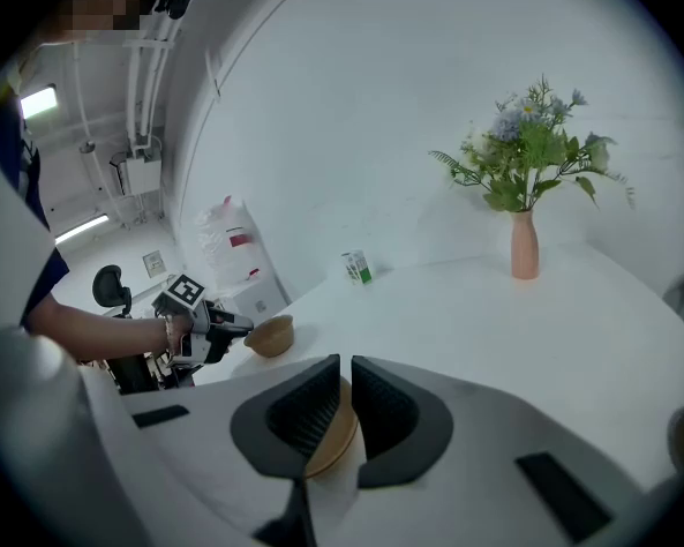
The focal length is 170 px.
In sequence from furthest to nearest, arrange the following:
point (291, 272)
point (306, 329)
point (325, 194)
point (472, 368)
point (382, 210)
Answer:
1. point (291, 272)
2. point (325, 194)
3. point (382, 210)
4. point (306, 329)
5. point (472, 368)

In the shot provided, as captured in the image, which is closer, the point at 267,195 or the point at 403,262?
the point at 403,262

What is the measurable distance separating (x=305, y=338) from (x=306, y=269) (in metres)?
0.513

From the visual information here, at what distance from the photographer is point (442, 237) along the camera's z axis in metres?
0.447

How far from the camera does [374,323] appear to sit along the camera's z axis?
331 millimetres

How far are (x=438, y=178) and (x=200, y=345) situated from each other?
641 mm

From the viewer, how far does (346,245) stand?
2.126ft

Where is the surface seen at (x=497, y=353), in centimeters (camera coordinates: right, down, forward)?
(19.1, 9.9, 15.8)

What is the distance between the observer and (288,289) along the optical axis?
1.012 m

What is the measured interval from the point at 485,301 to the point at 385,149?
1.511 feet

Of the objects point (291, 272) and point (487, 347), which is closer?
point (487, 347)

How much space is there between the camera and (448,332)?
23.1cm

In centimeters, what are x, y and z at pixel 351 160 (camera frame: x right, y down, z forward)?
(2.8, -36.0, 50.0)

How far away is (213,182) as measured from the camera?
3.621 feet

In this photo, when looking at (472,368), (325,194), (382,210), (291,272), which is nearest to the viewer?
(472,368)

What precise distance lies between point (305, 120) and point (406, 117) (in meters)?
0.378

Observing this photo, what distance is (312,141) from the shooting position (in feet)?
1.774

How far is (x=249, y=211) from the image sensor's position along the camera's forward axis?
3.086ft

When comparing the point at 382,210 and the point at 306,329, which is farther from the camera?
the point at 382,210

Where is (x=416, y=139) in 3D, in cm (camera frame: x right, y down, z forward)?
(19.7, -35.7, 37.1)

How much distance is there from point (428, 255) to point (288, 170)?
2.095 feet

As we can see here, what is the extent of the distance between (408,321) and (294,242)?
666 millimetres

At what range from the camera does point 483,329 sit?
0.666 ft
